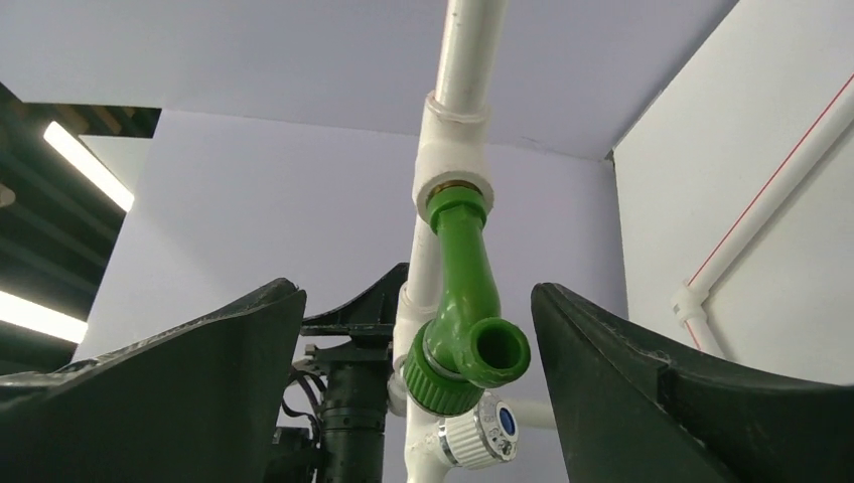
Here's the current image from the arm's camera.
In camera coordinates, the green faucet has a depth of 12.9 cm.
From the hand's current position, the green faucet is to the right.
